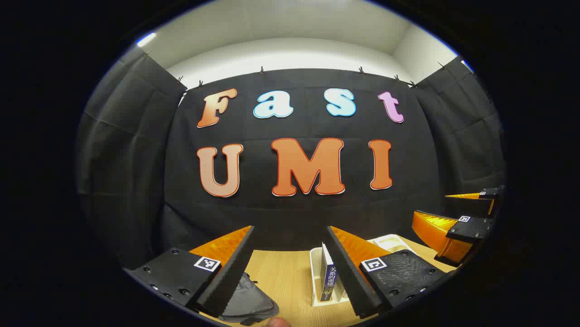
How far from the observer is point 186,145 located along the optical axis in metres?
0.837

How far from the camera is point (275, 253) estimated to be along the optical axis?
711 millimetres

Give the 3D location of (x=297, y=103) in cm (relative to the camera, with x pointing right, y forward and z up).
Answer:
(5.1, 78.6, 42.3)

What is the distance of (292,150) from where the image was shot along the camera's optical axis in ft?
2.468

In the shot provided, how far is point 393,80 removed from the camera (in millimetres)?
762

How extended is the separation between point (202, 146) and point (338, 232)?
0.957 meters

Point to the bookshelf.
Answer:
(316, 272)

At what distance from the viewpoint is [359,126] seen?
733 mm

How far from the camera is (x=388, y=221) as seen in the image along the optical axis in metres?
0.677

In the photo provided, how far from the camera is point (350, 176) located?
71.2cm

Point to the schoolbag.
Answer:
(249, 299)

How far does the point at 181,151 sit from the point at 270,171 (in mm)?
705

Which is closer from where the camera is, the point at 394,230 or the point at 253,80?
the point at 394,230

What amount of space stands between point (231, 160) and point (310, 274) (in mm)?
790

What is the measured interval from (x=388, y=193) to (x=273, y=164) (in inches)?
27.26

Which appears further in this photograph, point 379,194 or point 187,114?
point 187,114

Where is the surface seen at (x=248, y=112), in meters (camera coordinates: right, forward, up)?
(-0.253, 0.808, 0.378)

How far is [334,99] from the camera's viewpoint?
757mm
